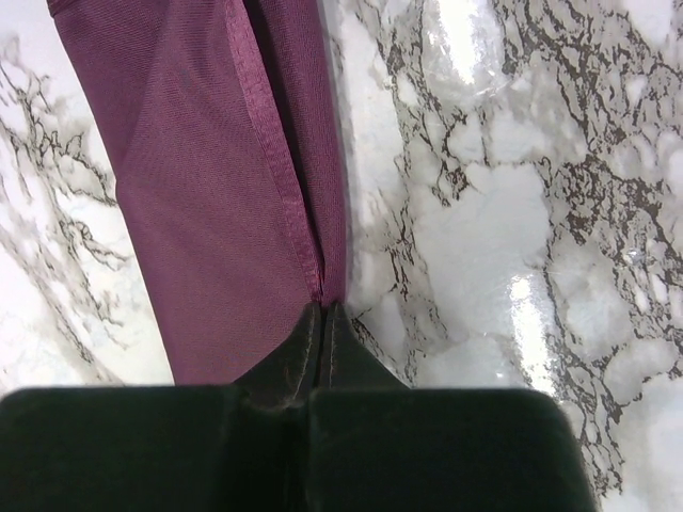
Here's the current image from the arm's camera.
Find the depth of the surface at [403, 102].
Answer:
The camera is 13 centimetres from the surface at [403, 102].
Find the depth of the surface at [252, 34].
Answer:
The camera is 13 centimetres from the surface at [252, 34].
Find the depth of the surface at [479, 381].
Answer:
The camera is 15 centimetres from the surface at [479, 381].
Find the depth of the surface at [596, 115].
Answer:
The camera is 12 centimetres from the surface at [596, 115].
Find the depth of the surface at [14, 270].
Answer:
The camera is 20 centimetres from the surface at [14, 270].
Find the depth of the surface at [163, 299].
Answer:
The camera is 17 centimetres from the surface at [163, 299].
